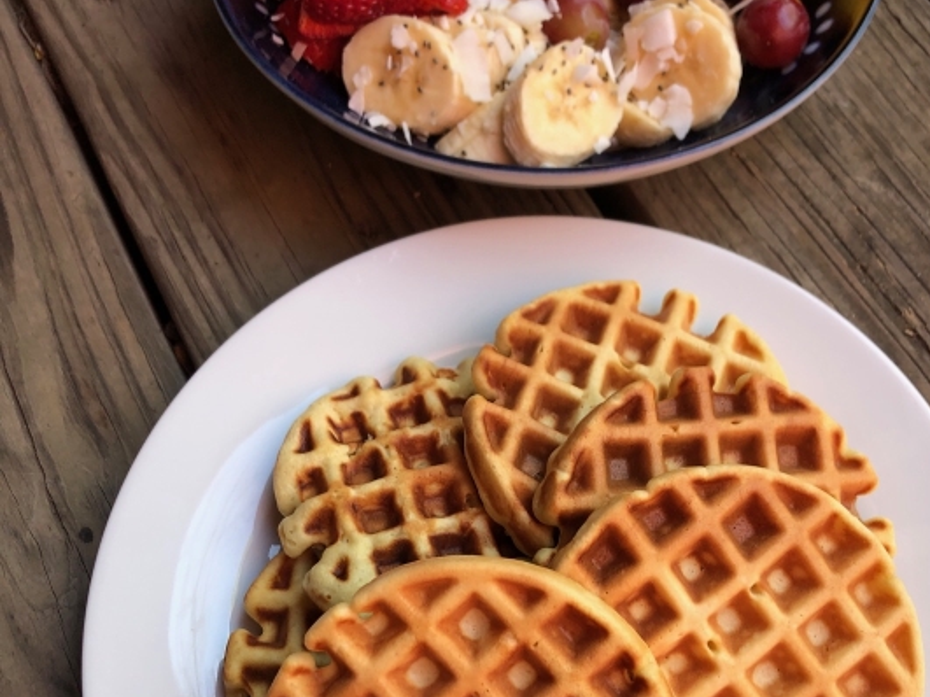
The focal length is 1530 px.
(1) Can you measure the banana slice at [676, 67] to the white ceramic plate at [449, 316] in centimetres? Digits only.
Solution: 9.6
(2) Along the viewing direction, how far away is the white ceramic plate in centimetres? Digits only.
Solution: 41.5
